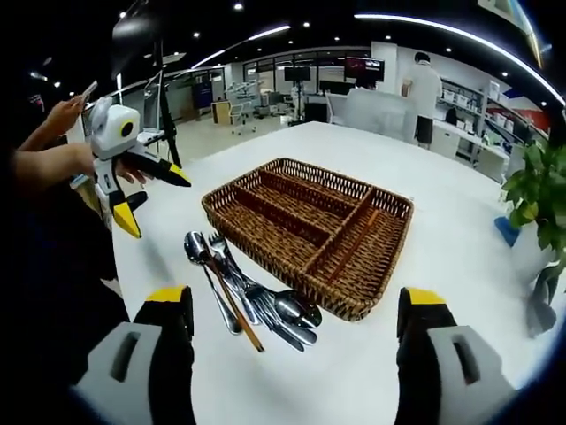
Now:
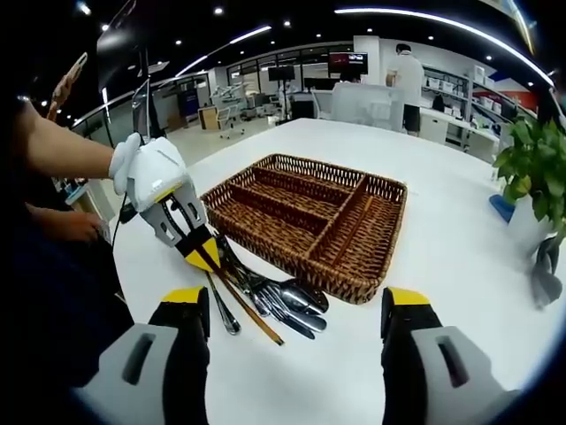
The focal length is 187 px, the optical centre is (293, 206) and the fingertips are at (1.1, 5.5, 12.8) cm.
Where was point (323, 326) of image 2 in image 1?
[313, 339]
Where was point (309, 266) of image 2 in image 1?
[305, 279]
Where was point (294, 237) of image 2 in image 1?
[294, 247]
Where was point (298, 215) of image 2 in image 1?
[300, 225]
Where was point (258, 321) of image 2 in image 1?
[246, 327]
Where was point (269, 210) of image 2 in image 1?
[272, 216]
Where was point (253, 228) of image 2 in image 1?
[254, 234]
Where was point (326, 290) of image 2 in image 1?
[321, 305]
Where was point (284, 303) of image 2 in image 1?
[277, 312]
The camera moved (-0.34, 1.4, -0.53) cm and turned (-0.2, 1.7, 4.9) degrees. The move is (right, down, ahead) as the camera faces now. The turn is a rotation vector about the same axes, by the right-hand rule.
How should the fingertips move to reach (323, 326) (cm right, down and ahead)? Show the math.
Same point in image 1: (313, 339)
Lens distortion: too large to triangulate
Depth ≈ 19.4 cm
Right of the camera ≈ 3.7 cm
Down from the camera ≈ 14.7 cm
From the fingertips = (right, down, depth) − fingertips = (3.7, 14.7, 19.4) − (1.1, 5.5, 12.8) = (2.6, 9.2, 6.6) cm
Between the fingers? no
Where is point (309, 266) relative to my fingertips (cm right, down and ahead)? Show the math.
Same point in image 1: (305, 279)
Lens distortion: too large to triangulate
Depth ≈ 22.2 cm
Right of the camera ≈ 1.9 cm
Down from the camera ≈ 7.3 cm
From the fingertips = (right, down, depth) − fingertips = (1.9, 7.3, 22.2) − (1.1, 5.5, 12.8) = (0.8, 1.8, 9.4) cm
Between the fingers? no
